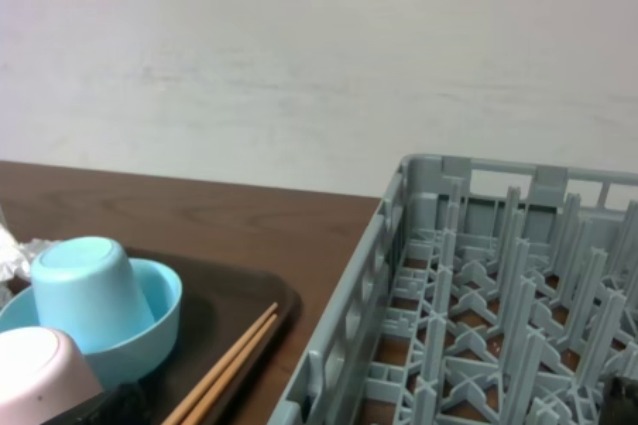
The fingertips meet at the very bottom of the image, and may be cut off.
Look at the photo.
Question: In the direction the gripper is pointing, how far off is the chopsticks near (206, 403), in cm? Round it. Don't use digits.
Answer: fifteen centimetres

Question: How far left/right must the TCP travel to sit in line with the chopsticks near (206, 403), in cm? Round it. Don't use digits.
Answer: ten centimetres left

